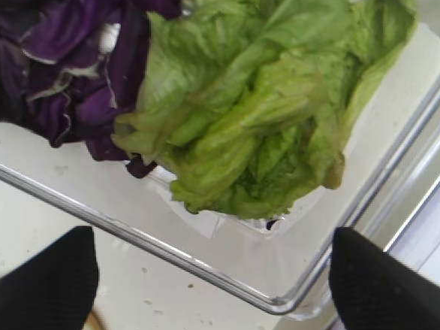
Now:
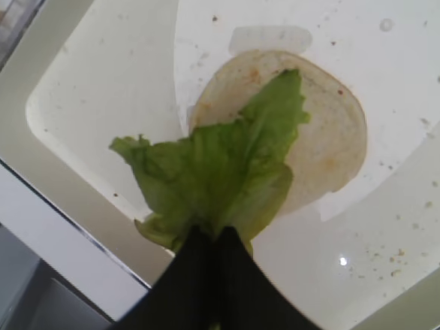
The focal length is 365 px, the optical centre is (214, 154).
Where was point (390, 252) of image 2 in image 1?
out of view
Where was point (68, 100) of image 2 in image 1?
out of view
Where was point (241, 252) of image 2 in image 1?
on the gripper
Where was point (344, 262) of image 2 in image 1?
out of view
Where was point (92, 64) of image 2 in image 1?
out of view
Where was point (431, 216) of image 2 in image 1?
out of view
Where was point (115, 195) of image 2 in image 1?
out of view
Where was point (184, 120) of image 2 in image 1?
out of view
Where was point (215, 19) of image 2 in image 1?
out of view
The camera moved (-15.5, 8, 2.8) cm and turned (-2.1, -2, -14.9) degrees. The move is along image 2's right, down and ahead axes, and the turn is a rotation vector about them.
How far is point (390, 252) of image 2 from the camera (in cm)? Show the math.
Same point in image 1: out of view, so can't triangulate
Depth ≈ 20.7 cm
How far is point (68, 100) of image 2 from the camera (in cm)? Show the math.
Same point in image 1: out of view, so can't triangulate
Depth ≈ 21.0 cm
